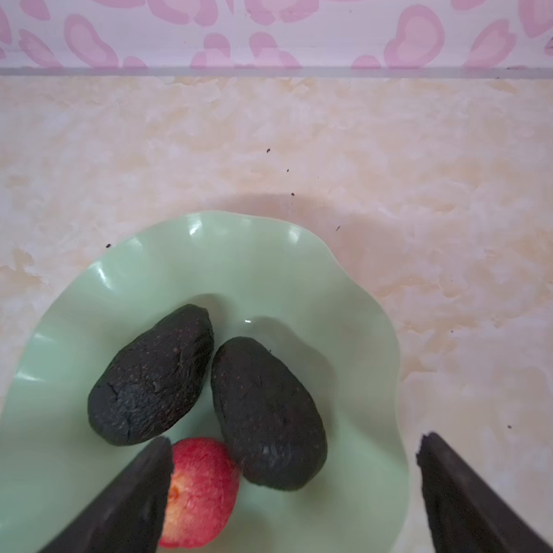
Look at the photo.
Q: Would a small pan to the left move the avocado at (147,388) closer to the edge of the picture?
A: no
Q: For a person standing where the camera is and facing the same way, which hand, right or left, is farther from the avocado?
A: right
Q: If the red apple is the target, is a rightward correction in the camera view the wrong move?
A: yes
